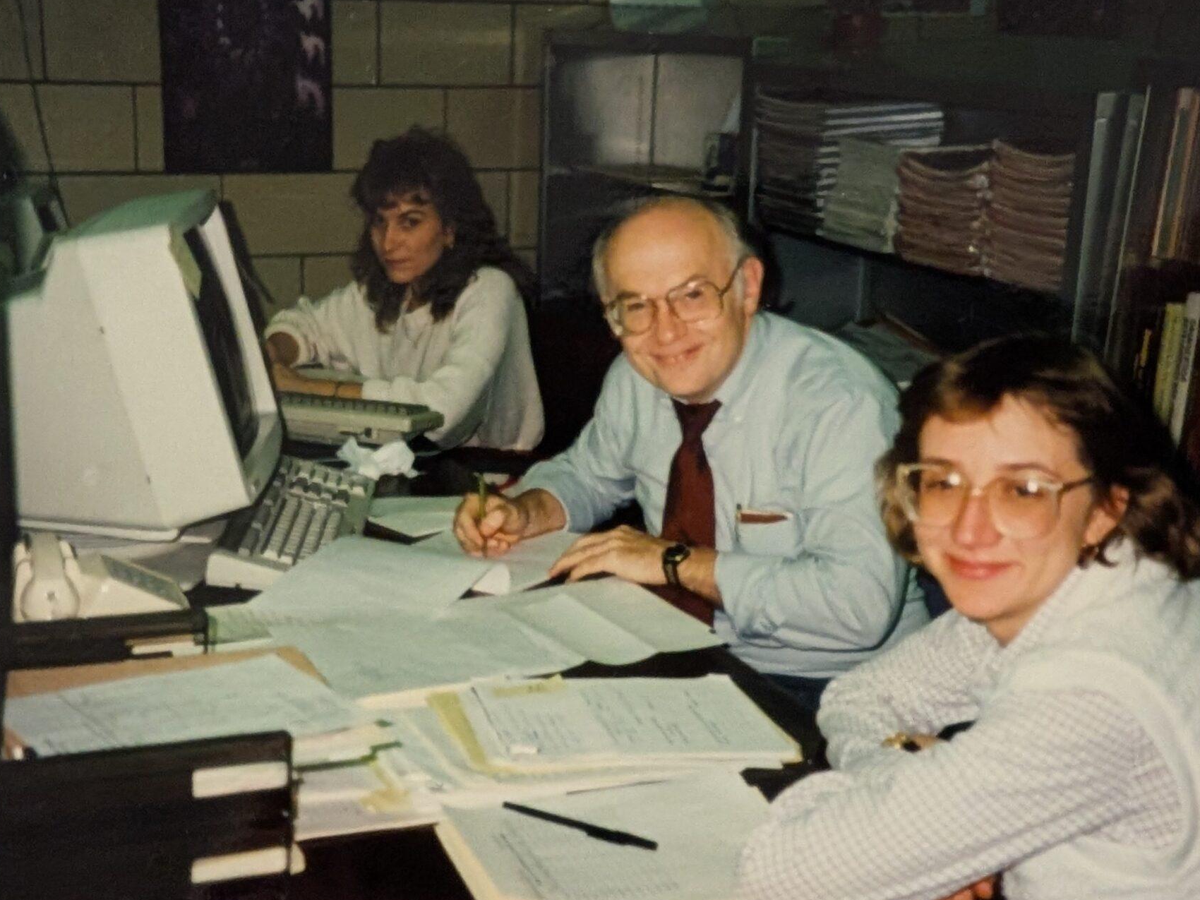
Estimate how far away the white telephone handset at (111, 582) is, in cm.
144.7
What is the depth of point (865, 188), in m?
2.916
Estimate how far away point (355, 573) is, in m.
1.662
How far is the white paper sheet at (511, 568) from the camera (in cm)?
183.7
